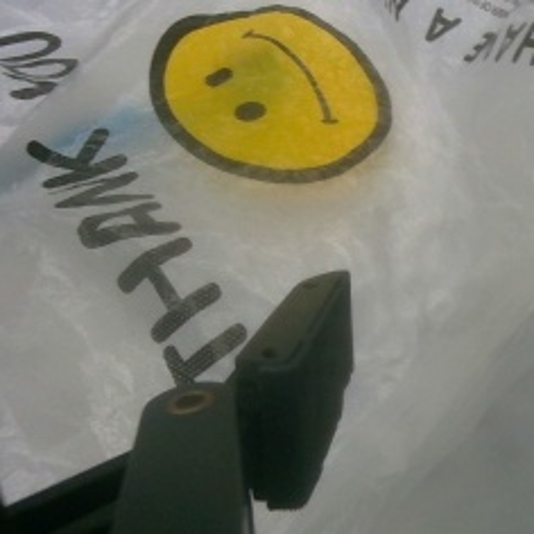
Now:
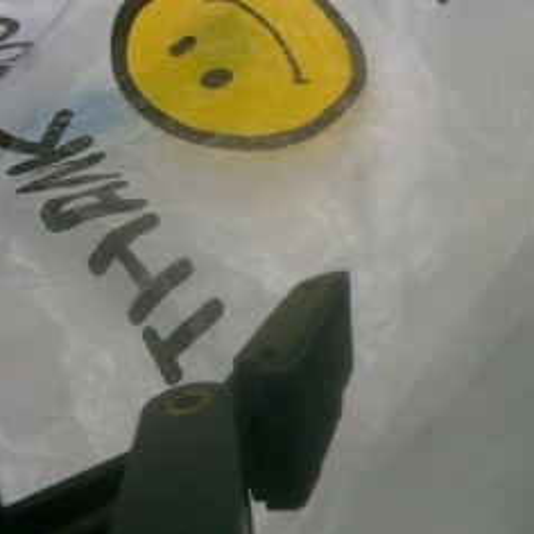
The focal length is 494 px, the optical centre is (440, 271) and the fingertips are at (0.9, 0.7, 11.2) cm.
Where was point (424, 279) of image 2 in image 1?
[439, 321]
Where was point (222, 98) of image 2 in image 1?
[255, 130]
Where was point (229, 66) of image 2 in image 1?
[263, 101]
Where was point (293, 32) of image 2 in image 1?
[324, 74]
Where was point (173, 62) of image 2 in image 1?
[208, 91]
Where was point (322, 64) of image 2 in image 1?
[350, 106]
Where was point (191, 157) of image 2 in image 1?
[221, 184]
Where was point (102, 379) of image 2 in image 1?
[121, 393]
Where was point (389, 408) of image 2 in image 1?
[406, 442]
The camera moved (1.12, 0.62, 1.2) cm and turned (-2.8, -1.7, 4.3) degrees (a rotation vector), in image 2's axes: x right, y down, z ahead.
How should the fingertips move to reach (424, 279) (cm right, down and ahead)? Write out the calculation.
Same point in image 1: (439, 321)
Lens distortion: small
With the camera's turn undone = (439, 321) rotated by (2.8, 1.7, -4.3) degrees = (456, 296)
Disparity in x = 456 - 424 = 32 px
Pixels from centre = 456 - 440 = 16 px
Depth = (focal length * move right - pixels from centre * move ahead) / disparity = (494 * 1.12 - 16 * 1.2) / 32 = (553.28 - 19.2) / 32 = 534.08 / 32 = 16.7 cm
Right of the camera = (x - centre x) * depth / focal length = (424 - 440) * 16.7 / 494 = -0.5 cm
Down from the camera = (y - centre y) * depth / focal length = (279 - 271) * 16.7 / 494 = 0.3 cm
Offset = (right, down, depth) - fingertips = (-0.5, 0.3, 16.7) - (0.9, 0.7, 11.2) = (-1.4, -0.4, 5.5) cm
Would the fingertips close on that exact spot? no
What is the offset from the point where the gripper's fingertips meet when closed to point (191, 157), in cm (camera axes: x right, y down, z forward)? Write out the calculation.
Same point in image 1: (221, 184)
Lens distortion: small
With the camera's turn undone = (221, 184) rotated by (2.8, 1.7, -4.3) degrees = (230, 176)
Disparity in x = 230 - 191 = 39 px
Pixels from centre = 230 - 440 = -210 px
Depth = (focal length * move right - pixels from centre * move ahead) / disparity = (494 * 1.12 - (-210) * 1.2) / 39 = (553.28 - (-252)) / 39 = 805.28 / 39 = 20.6 cm
Right of the camera = (x - centre x) * depth / focal length = (191 - 440) * 20.6 / 494 = -10.4 cm
Down from the camera = (y - centre y) * depth / focal length = (157 - 271) * 20.6 / 494 = -4.8 cm
Offset = (right, down, depth) - fingertips = (-10.4, -4.8, 20.6) - (0.9, 0.7, 11.2) = (-11.3, -5.5, 9.4) cm
Would the fingertips close on that exact spot? no
